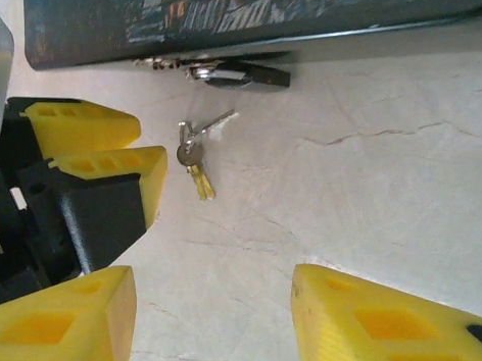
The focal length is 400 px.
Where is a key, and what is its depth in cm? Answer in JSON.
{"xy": [188, 154], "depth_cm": 26.5}
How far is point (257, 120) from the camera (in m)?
0.222
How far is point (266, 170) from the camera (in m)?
0.220
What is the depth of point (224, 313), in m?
0.254
